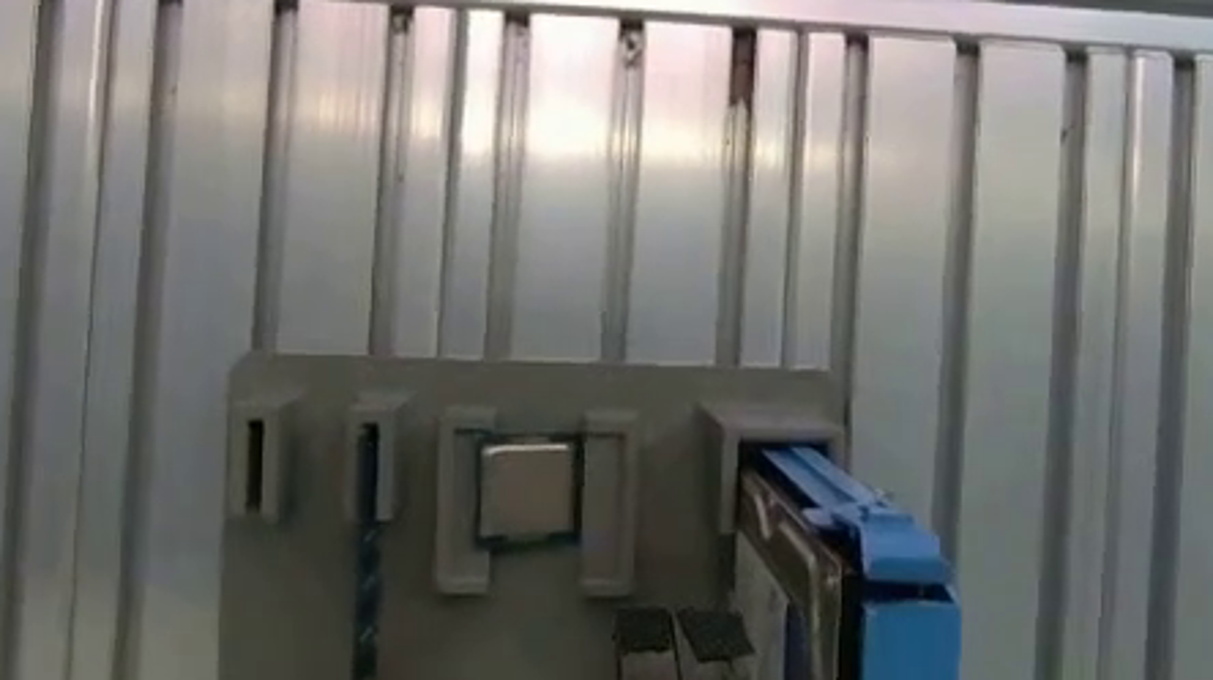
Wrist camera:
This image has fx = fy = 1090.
### Is the sign of range_to(the chip at (534,495)) minus range_to(the disk at (864,588)) positive or negative?
(a) negative (b) positive
(b)

### Does the left half of the photo contain less or more of the slim memory module at (370,593) than the right half?
(a) less (b) more
(b)

### If a pointer landed on the chip at (534,495) when it was meant for the disk at (864,588), which direction would correct it, right or left?
(a) right (b) left
(a)

### A list sorted from nearest to farthest from the camera puts the disk at (864,588) before the slim memory module at (370,593). Is that order correct or wrong?
(a) correct (b) wrong
(a)

### If you reflected this image in a mirror held along its side edge, would the reflection show the chip at (534,495) to the left or right of the disk at (864,588)?
(a) left (b) right
(b)

